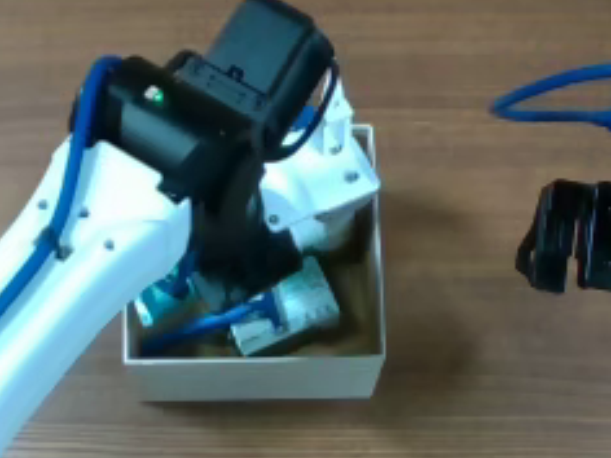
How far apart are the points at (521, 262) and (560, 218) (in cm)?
6.9
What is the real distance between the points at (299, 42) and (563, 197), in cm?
21.9
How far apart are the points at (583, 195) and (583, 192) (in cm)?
0.2
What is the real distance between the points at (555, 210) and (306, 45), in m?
0.21
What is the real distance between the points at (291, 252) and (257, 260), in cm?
2.0
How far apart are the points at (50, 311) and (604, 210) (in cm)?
37.7
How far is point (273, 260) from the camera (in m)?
0.69
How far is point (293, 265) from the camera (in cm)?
69.3
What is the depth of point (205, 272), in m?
0.70
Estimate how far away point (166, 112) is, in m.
0.52
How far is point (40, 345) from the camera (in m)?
0.47
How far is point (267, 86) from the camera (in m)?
0.58
